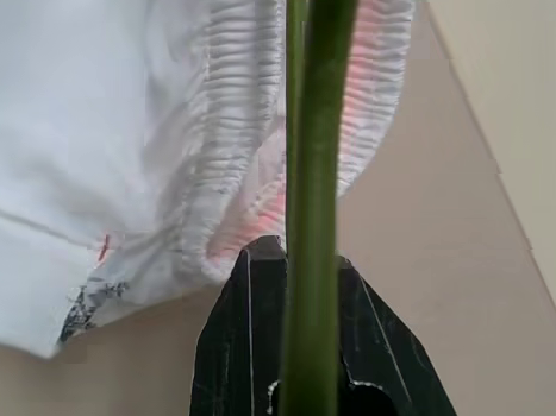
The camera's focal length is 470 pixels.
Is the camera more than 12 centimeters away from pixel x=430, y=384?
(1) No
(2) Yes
1
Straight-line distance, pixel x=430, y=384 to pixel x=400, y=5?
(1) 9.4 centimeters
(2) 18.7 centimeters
1
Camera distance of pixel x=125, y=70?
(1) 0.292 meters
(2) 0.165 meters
2
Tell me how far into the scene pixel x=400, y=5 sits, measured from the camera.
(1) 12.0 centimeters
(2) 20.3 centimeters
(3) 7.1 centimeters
1
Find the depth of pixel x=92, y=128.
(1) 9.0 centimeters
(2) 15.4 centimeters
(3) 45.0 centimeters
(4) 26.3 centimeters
2
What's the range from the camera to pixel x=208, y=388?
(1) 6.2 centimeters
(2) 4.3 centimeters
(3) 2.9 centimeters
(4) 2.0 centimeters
1
